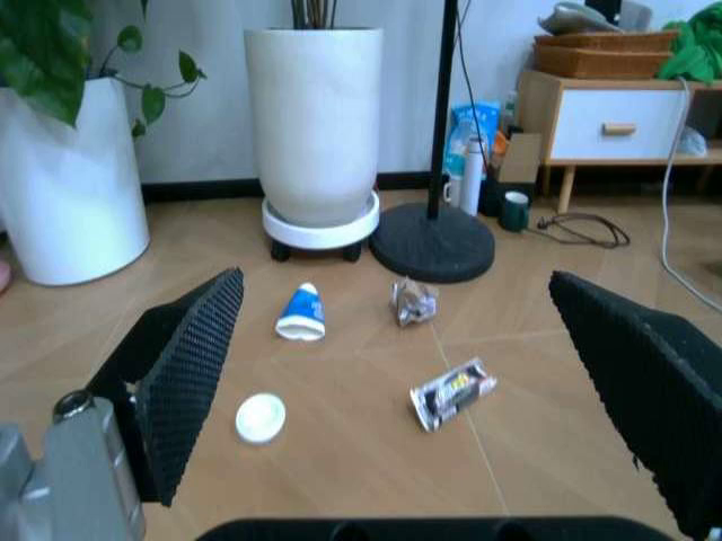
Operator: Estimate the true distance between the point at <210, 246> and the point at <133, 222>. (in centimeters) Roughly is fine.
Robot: 24
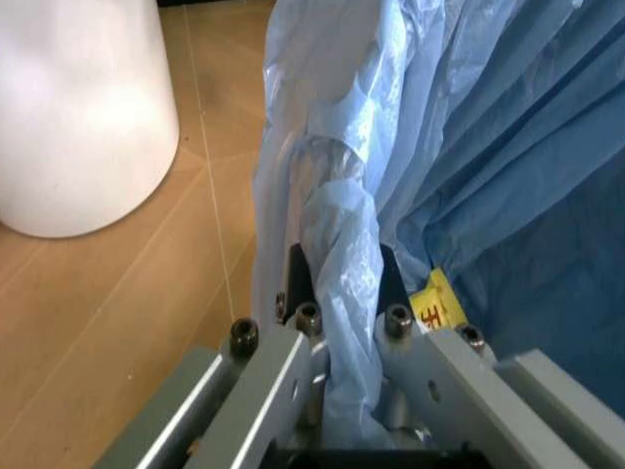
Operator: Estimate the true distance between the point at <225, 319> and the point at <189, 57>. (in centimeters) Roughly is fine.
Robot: 52
